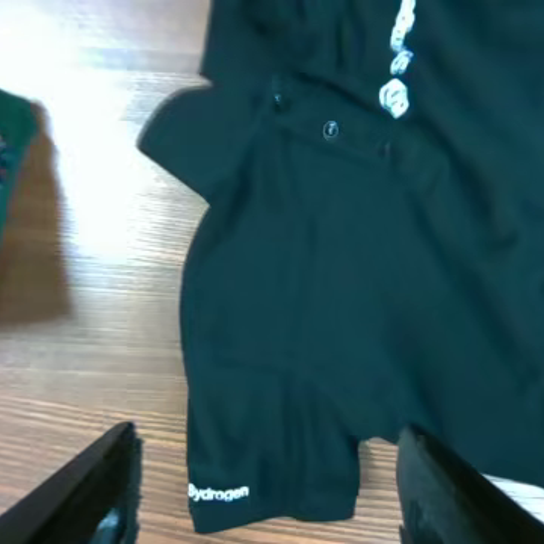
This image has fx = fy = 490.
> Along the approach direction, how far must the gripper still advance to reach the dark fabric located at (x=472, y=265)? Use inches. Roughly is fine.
11 inches
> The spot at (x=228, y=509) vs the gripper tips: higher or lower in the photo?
lower
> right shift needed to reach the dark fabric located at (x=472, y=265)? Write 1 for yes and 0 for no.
1
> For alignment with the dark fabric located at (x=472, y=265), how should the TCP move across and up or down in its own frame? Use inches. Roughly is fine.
6 inches to the right and 4 inches down
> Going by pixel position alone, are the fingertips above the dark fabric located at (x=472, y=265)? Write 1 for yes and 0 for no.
0
